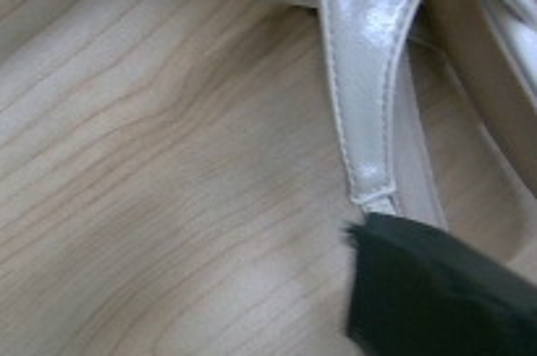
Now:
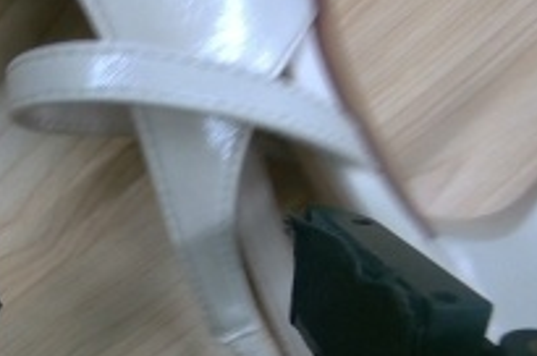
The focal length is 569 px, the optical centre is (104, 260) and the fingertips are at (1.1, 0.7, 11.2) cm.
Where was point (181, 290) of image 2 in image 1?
[303, 166]
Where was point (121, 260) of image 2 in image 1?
[247, 133]
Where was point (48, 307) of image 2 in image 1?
[174, 173]
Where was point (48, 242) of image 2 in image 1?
[178, 110]
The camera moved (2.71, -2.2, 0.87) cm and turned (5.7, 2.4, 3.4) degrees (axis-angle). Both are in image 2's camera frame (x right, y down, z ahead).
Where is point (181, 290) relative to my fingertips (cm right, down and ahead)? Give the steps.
In image 1: (303, 166)
Lens distortion: small
Corrected for the turn = (303, 166) rotated by (-5.7, -2.4, -3.4) degrees = (270, 214)
Disparity in x = 270 - 181 = 89 px
Pixels from centre = 270 - 104 = 166 px
Depth = (focal length * move right - pixels from centre * move ahead) / disparity = (569 * 2.71 - 166 * 0.87) / 89 = (1541.99 - 144.42) / 89 = 1397.57 / 89 = 15.7 cm
Right of the camera = (x - centre x) * depth / focal length = (181 - 104) * 15.7 / 569 = 2.1 cm
Down from the camera = (y - centre y) * depth / focal length = (290 - 260) * 15.7 / 569 = 0.8 cm
Offset = (right, down, depth) - fingertips = (2.1, 0.8, 15.7) - (1.1, 0.7, 11.2) = (1.0, 0.1, 4.5) cm
If I closed now, would that point be between the fingertips? no
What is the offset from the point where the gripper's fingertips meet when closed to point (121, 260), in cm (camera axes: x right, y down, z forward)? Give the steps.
In image 1: (247, 133)
Lens distortion: small
Corrected for the turn = (247, 133) rotated by (-5.7, -2.4, -3.4) degrees = (214, 185)
Disparity in x = 214 - 121 = 93 px
Pixels from centre = 214 - 104 = 110 px
Depth = (focal length * move right - pixels from centre * move ahead) / disparity = (569 * 2.71 - 110 * 0.87) / 93 = (1541.99 - 95.7) / 93 = 1446.29 / 93 = 15.6 cm
Right of the camera = (x - centre x) * depth / focal length = (121 - 104) * 15.6 / 569 = 0.5 cm
Down from the camera = (y - centre y) * depth / focal length = (260 - 260) * 15.6 / 569 = 0.0 cm
Offset = (right, down, depth) - fingertips = (0.5, 0.0, 15.6) - (1.1, 0.7, 11.2) = (-0.6, -0.7, 4.4) cm
If I closed now, would that point be between the fingertips? no
